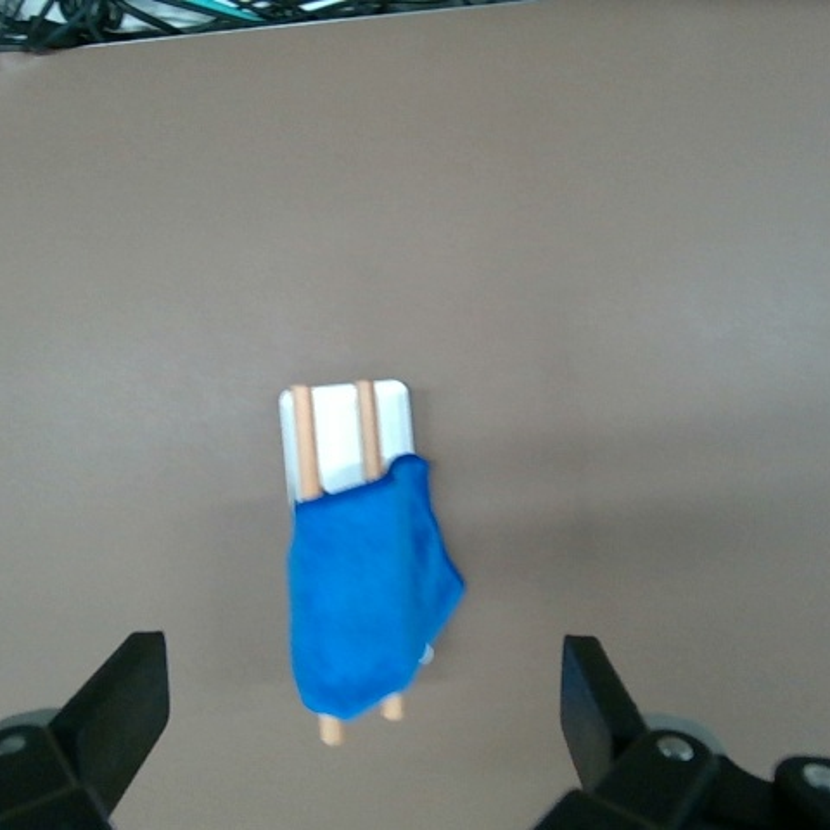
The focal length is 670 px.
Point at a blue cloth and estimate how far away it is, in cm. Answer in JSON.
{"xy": [376, 587], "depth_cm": 46.4}
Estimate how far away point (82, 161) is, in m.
0.579
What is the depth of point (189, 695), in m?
0.581
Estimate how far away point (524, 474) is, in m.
0.583
